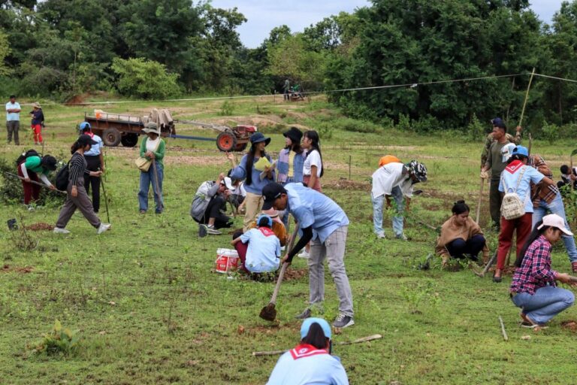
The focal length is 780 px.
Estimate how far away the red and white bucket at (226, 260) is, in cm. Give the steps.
Opposite edges: (226, 248), (226, 273)
True size ≈ 32.0 cm
Size in pixels = 273 - 248 = 25 px
Depth = focal length * true size / size in pixels = 780 * 32.0 / 25 = 998.4 cm
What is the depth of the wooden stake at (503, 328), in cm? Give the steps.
Opposite edges: (499, 315), (506, 341)
True size ≈ 26.1 cm
Size in pixels = sqrt((506 - 499)^2 + (341 - 315)^2) = 27 px
Depth = focal length * true size / size in pixels = 780 * 26.1 / 27 = 754.0 cm
